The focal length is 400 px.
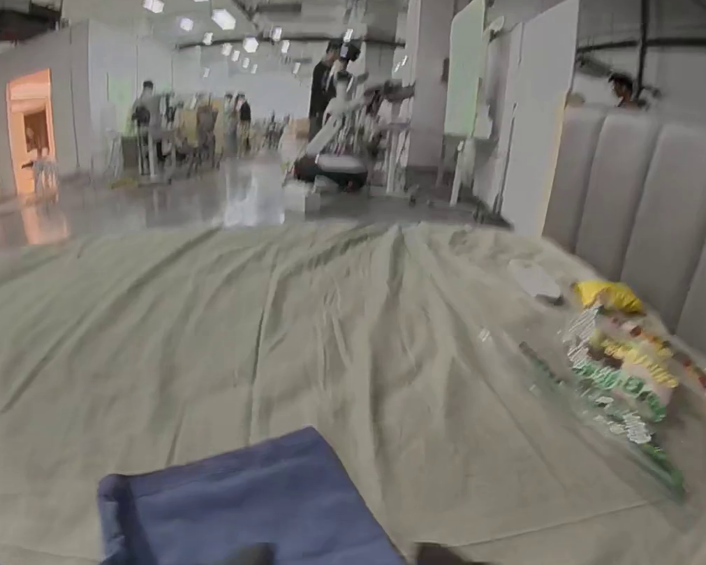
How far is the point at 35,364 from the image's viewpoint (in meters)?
0.348

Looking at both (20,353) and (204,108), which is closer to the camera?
(20,353)

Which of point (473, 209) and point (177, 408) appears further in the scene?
point (473, 209)

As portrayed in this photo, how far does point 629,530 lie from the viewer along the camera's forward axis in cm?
20.3

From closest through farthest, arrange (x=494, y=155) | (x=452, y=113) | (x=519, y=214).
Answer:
(x=519, y=214) < (x=494, y=155) < (x=452, y=113)

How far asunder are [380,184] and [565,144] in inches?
139.28

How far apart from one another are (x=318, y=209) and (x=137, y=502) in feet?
9.950

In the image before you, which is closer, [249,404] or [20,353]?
[249,404]

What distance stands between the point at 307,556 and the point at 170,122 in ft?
21.195

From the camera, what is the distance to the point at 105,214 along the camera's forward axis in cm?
359.4

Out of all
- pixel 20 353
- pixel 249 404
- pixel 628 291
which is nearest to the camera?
pixel 249 404

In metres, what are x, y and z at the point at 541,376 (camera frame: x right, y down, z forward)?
(0.196, 0.089, 0.373)

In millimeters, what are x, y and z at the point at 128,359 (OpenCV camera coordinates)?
(-236, 70, 367)

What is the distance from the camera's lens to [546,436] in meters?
0.294

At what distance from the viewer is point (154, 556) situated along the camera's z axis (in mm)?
174

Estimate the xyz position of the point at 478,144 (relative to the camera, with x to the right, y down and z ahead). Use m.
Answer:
(1.250, -1.446, 3.836)

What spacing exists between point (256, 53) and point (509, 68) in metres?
4.794

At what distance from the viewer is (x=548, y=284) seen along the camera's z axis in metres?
0.597

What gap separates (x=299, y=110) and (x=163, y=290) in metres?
6.766

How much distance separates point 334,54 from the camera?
143.33 inches

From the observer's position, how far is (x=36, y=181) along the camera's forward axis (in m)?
4.946

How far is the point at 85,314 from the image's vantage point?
1.500 ft

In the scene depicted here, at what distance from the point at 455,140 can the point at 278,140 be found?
3689mm
